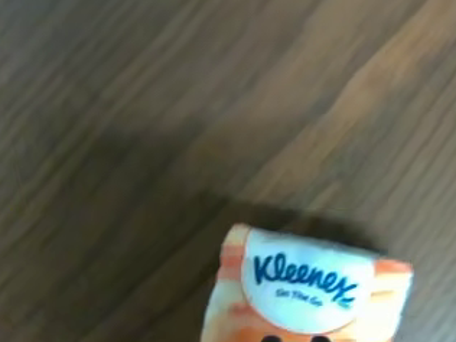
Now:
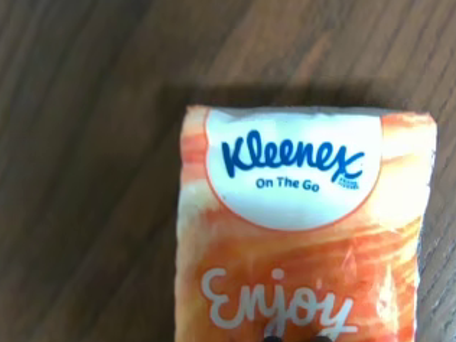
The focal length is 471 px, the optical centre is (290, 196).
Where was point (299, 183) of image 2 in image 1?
[308, 298]
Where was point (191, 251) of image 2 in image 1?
[215, 335]
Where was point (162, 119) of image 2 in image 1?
[199, 218]
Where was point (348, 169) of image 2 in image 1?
[345, 294]
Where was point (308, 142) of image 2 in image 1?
[320, 269]
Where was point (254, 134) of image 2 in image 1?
[281, 256]
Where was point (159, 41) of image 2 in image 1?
[207, 157]
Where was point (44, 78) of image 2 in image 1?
[104, 165]
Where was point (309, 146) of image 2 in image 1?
[320, 272]
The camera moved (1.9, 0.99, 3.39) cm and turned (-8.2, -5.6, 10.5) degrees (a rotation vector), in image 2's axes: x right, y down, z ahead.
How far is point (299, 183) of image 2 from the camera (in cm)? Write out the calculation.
Match in image 1: (308, 298)
Lens distortion: small
Without the rotation = (308, 298) rotated by (8.2, 5.6, -10.5) degrees = (365, 221)
Shift in x = 365 - 299 = 66 px
Pixels from centre = 365 - 290 = 75 px
Depth = (focal length * move right - pixels from centre * move ahead) / shift = (471 * 1.9 - 75 * 3.39) / 66 = (894.9 - 254.25) / 66 = 640.65 / 66 = 9.7 cm
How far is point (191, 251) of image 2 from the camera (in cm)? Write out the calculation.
Match in image 1: (215, 335)
Lens distortion: small
Without the rotation = (215, 335) rotated by (8.2, 5.6, -10.5) degrees = (282, 270)
Shift in x = 282 - 191 = 91 px
Pixels from centre = 282 - 290 = -8 px
Depth = (focal length * move right - pixels from centre * move ahead) / shift = (471 * 1.9 - (-8) * 3.39) / 91 = (894.9 - (-27.12)) / 91 = 922.02 / 91 = 10.1 cm
